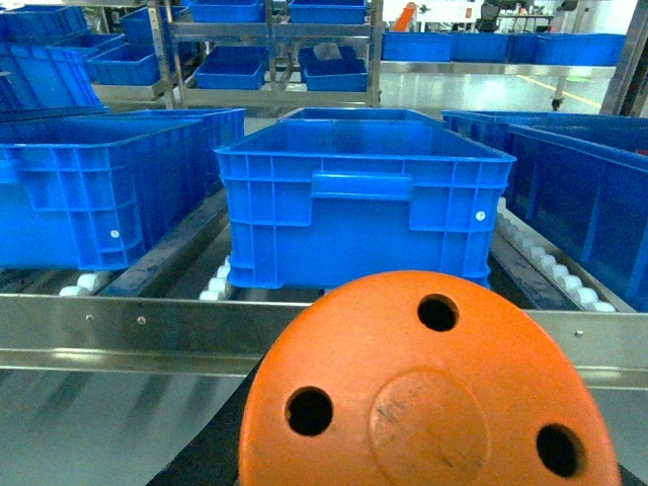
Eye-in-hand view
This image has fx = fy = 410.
Locate the orange cap and estimate the distance from the camera (centimetres). (Use 'n/a' if it's out of view.) Answer: (429, 389), 7.1 cm
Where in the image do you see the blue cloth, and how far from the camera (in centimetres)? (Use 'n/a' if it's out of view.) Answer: n/a
Depth to the spot at (266, 142), please. Report lengths in centimetres. Answer: 64.3
